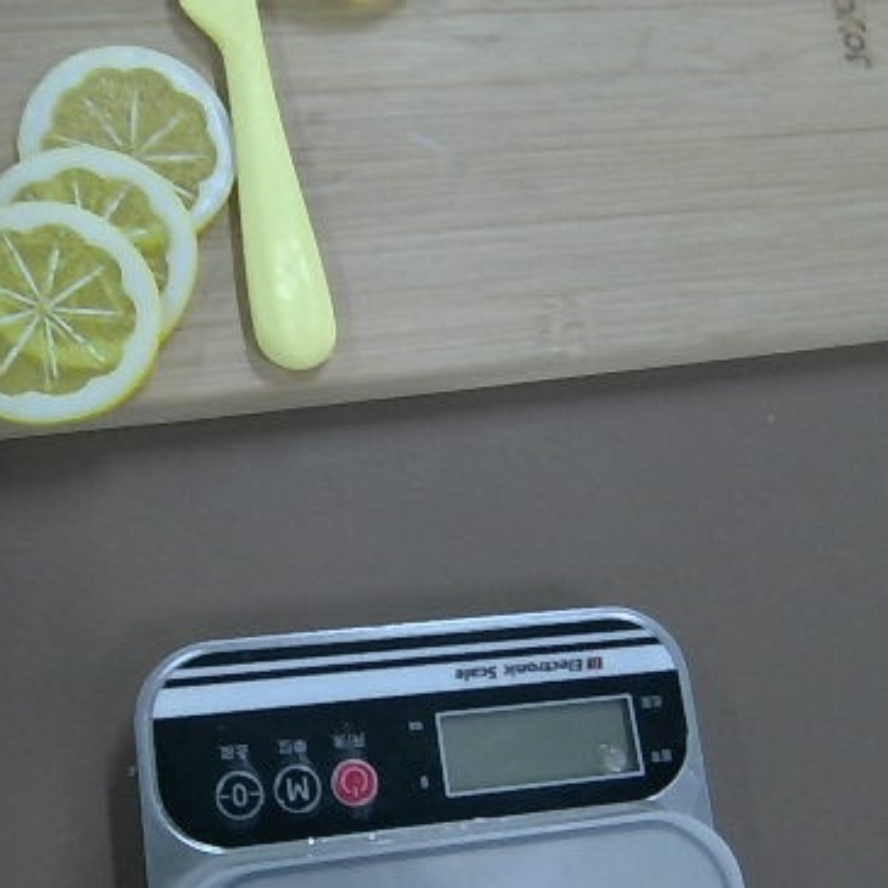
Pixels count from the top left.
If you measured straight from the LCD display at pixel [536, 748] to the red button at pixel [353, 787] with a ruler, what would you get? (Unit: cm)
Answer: I get 4.9 centimetres.
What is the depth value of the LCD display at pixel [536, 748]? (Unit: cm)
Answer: 29.2 centimetres, roughly.
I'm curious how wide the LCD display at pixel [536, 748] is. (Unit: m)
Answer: Just about 0.022 metres.
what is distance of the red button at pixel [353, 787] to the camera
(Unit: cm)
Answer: Looks like 28.0 centimetres.
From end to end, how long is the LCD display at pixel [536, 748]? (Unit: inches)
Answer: That's around 2.1 inches.
